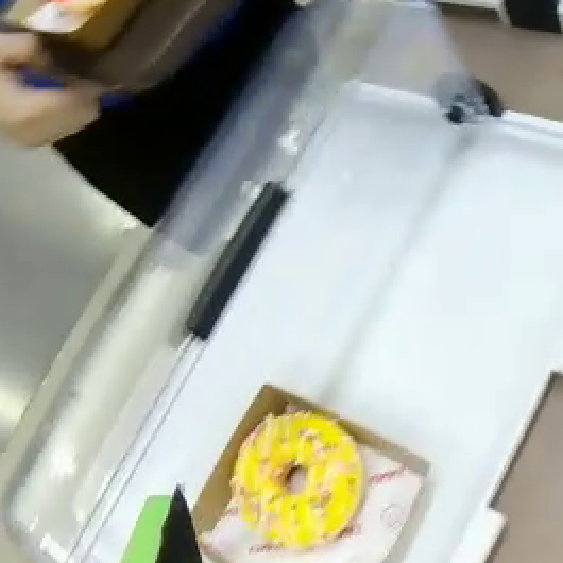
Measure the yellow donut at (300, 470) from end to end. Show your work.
Actual size ≈ 9.3 cm
Edges: (297, 413), (297, 549)
Size in the image = 549 − 413 = 136 px
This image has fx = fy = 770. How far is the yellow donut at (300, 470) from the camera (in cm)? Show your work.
Distance from the camera = focal length × actual size / size in the image = 770 × 9.3 / 136 = 52.7 cm
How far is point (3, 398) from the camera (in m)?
1.937
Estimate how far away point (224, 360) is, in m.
0.596
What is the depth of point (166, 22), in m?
0.512
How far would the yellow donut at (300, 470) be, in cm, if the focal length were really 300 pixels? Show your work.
Distance from the camera = focal length × actual size / size in the image = 300 × 9.3 / 136 = 20.5 cm
